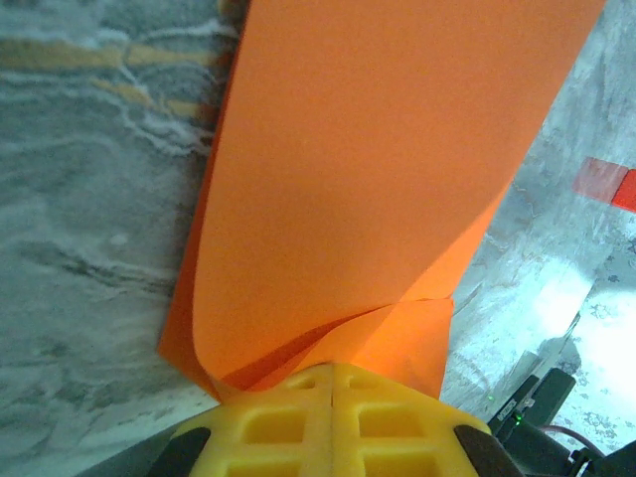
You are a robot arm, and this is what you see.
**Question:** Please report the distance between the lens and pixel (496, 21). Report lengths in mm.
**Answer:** 77

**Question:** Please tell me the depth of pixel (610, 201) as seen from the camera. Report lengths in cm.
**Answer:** 30.0

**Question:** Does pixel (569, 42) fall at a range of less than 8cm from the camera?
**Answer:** No.

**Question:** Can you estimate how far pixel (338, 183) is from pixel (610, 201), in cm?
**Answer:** 32.3

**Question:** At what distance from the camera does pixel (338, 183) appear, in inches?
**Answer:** 2.6

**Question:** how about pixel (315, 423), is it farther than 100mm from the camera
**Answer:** No.

